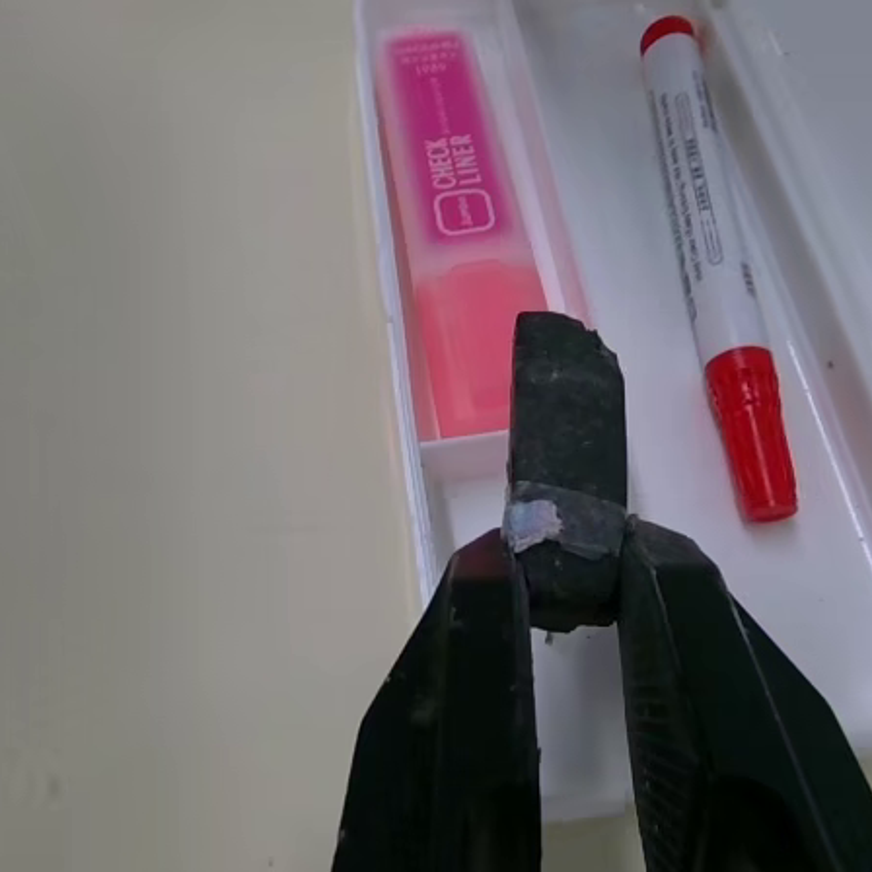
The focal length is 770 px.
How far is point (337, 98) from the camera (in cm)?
19.1
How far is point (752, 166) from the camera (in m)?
0.17
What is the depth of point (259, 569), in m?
0.14
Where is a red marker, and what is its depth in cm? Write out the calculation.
Pixel: (719, 287)
Edges: (682, 277), (747, 262)
Size in the image = √((747 - 682)² + (277 - 262)²) = 67 px
Physical size ≈ 1.3 cm
Distance = focal length · physical size / size in the image = 770 · 1.3 / 67 = 14.9 cm
